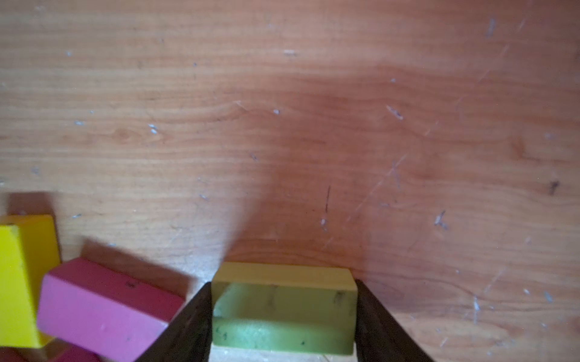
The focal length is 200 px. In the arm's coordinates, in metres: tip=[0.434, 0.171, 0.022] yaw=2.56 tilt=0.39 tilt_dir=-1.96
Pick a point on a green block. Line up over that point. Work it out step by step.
Green block: pixel (282, 331)
Spot straight below the gripper: (286, 294)
Offset right in the image ≈ -0.001 m
Offset up in the image ≈ -0.006 m
Image right, in the arm's axes = (cos(yaw), sin(yaw)) = (cos(2.56), sin(2.56)) = (-0.836, 0.549)
Image up, in the arm's axes = (-sin(yaw), cos(yaw)) = (-0.549, -0.836)
Move = offset right × image right + offset up × image up = -0.001 × (-0.836, 0.549) + (-0.006) × (-0.549, -0.836) = (0.004, 0.004) m
Target = tip + move = (0.434, 0.171) + (0.004, 0.004) = (0.438, 0.175) m
Length of the move = √(0.004² + 0.004²) = 0.006 m
Lined up before moving (within 0.02 m)? 0.006 < 0.02, so yes
